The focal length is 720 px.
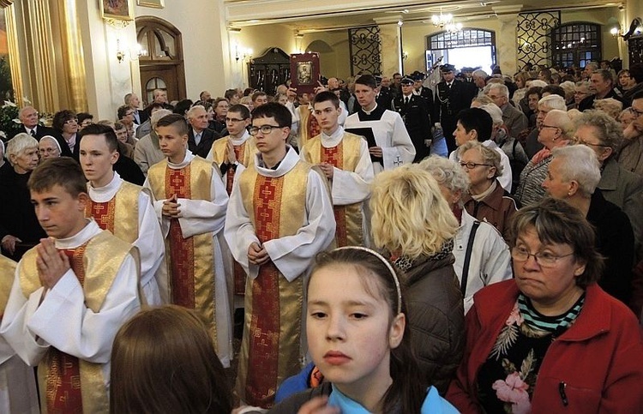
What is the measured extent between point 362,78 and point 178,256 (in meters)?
3.37

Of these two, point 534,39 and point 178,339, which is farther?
point 534,39

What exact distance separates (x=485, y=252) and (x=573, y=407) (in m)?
1.03

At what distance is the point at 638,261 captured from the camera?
4188mm

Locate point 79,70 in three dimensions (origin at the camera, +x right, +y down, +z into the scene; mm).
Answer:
(-4657, -2621, 13750)

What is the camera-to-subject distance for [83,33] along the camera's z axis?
44.9 feet

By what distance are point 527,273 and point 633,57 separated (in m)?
16.9

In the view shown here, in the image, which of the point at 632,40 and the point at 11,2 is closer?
the point at 11,2

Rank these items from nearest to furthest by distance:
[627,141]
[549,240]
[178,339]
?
1. [178,339]
2. [549,240]
3. [627,141]

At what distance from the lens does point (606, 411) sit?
2387mm

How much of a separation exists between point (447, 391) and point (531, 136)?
4778mm

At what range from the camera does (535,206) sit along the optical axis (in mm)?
2678

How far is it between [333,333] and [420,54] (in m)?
27.9

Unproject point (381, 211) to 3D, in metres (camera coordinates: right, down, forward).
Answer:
(0.23, 0.02, 2.70)

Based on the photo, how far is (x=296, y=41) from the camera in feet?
85.7

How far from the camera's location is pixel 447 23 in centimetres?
2619

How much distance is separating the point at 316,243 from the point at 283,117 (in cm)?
88

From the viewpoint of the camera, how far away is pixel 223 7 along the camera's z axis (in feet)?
60.7

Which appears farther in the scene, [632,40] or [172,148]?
[632,40]

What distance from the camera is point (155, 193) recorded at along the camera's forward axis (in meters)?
5.70

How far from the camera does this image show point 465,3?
60.4ft

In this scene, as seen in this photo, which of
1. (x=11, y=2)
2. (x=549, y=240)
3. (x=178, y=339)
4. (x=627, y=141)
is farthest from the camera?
(x=11, y=2)

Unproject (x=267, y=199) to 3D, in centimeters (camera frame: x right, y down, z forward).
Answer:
(-36, -5, 485)
